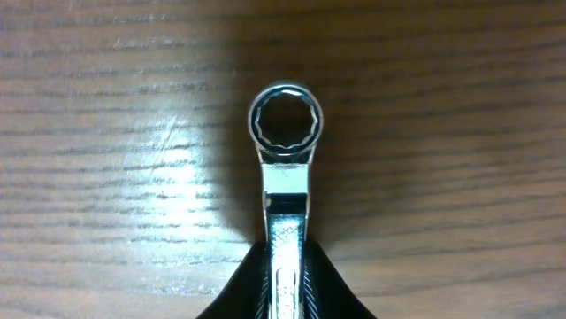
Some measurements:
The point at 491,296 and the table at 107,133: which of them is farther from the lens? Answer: the point at 491,296
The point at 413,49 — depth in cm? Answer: about 7.1 cm
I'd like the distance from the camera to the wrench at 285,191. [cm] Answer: about 7.4 cm
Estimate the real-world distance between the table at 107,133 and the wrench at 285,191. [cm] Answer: about 5.2 cm
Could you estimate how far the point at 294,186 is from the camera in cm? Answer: about 7.3 cm
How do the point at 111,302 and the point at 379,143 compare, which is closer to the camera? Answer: the point at 379,143
